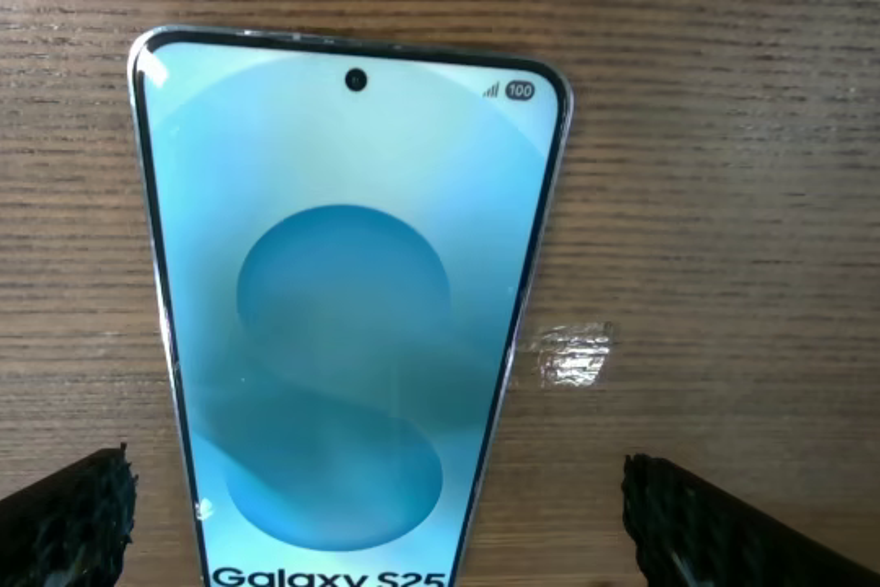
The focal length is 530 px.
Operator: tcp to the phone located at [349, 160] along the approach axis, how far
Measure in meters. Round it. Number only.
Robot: 0.02
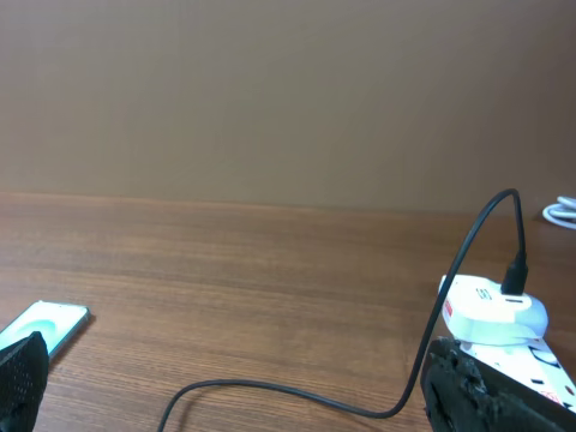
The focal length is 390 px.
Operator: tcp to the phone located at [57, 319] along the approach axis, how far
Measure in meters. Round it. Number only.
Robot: 0.23
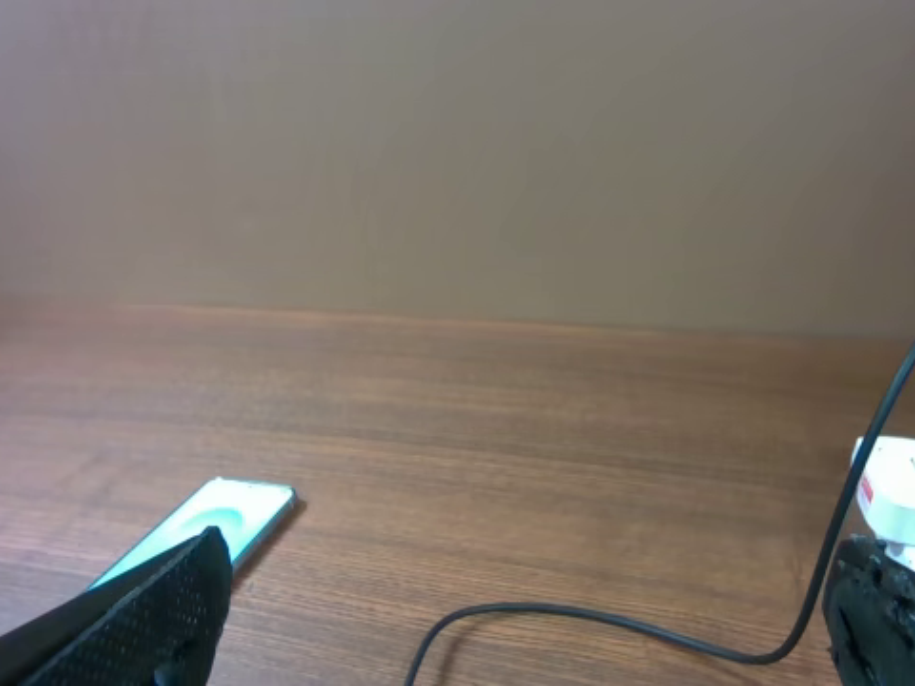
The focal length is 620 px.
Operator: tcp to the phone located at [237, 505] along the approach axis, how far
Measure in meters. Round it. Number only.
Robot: 0.24
